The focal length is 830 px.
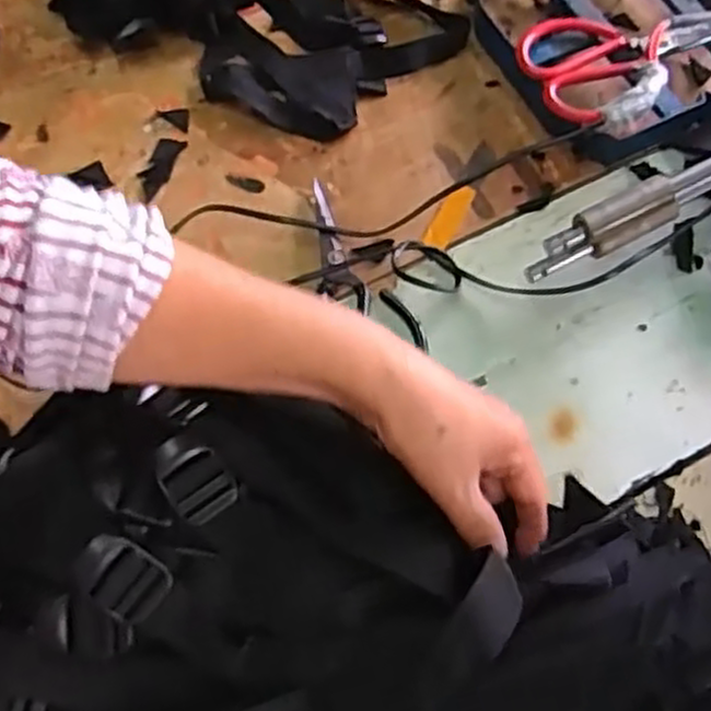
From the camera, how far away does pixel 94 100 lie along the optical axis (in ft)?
2.247

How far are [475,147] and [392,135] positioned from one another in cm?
6.9

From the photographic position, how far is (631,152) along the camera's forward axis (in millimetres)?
664

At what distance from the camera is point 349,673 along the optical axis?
1.285ft

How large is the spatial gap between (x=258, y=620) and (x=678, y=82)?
58.3 centimetres

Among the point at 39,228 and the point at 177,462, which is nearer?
the point at 39,228

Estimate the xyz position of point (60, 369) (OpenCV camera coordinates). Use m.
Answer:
(-0.122, 0.005, 0.352)

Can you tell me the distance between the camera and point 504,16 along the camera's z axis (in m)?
0.736

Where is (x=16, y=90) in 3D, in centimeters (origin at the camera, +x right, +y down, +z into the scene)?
(-27.7, -21.8, 68.6)

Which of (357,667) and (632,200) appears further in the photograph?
(632,200)

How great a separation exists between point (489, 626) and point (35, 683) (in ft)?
0.677

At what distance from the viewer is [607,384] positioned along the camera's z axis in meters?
0.587

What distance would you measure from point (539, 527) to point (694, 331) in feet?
0.801

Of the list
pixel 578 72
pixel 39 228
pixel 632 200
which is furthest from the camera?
pixel 578 72

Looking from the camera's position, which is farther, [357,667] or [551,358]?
[551,358]

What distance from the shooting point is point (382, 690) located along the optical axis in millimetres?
381

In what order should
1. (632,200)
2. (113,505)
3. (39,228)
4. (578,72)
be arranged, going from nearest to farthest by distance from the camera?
(39,228), (113,505), (632,200), (578,72)

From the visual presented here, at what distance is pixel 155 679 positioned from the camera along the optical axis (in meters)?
0.394

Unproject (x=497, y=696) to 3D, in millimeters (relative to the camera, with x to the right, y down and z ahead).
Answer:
(63, 149, 370)

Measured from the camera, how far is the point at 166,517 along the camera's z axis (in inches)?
15.41

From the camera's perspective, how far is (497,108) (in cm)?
68.9

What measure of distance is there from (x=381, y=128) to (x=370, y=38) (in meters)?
0.088

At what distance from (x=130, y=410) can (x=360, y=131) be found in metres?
0.346
